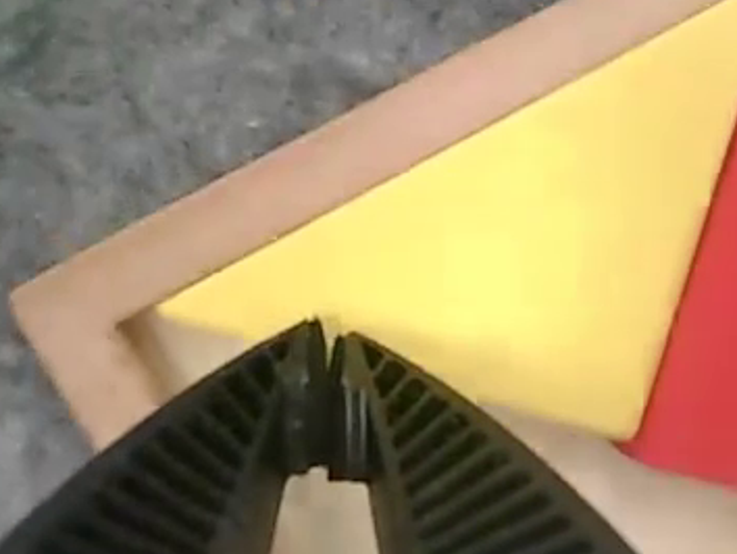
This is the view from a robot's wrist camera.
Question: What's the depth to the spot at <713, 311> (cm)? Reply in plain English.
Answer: Measured from the camera, the spot at <713, 311> is 13.6 cm away.

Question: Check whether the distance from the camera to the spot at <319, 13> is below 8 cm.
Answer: No

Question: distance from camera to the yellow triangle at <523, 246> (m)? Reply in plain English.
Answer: From the lens, the yellow triangle at <523, 246> is about 0.133 m away.

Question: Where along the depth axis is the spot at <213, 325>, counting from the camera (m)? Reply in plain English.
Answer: The spot at <213, 325> is at a depth of 0.129 m.

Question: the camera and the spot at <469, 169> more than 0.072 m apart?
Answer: Yes

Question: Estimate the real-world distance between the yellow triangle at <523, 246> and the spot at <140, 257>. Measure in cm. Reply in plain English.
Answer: The real-world distance between the yellow triangle at <523, 246> and the spot at <140, 257> is approximately 5.3 cm.

